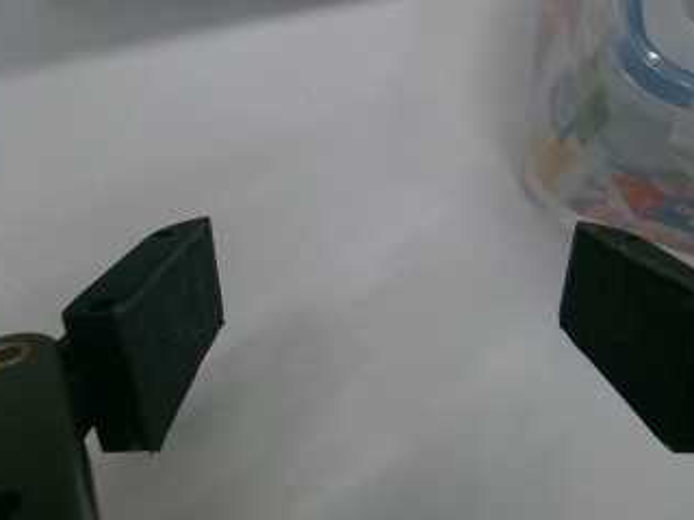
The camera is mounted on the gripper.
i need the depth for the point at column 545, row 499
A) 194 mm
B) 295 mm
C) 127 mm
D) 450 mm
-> C) 127 mm
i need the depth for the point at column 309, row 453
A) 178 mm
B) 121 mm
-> B) 121 mm
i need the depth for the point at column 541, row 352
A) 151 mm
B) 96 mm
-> A) 151 mm
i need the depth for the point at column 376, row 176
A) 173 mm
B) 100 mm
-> A) 173 mm
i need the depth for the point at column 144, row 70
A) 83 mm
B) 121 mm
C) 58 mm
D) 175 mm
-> D) 175 mm
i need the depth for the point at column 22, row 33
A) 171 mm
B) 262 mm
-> A) 171 mm
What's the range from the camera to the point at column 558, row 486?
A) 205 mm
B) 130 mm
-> B) 130 mm
